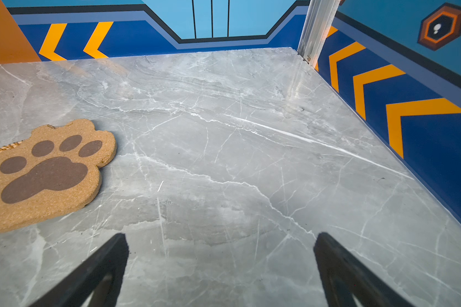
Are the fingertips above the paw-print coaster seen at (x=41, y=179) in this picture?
No.
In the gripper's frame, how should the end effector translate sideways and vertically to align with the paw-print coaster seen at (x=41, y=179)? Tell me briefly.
You'd move 17.9 cm left and 3.1 cm down.
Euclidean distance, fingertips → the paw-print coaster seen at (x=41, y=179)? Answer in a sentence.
The separation between the fingertips and the paw-print coaster seen at (x=41, y=179) measures 20.2 cm.
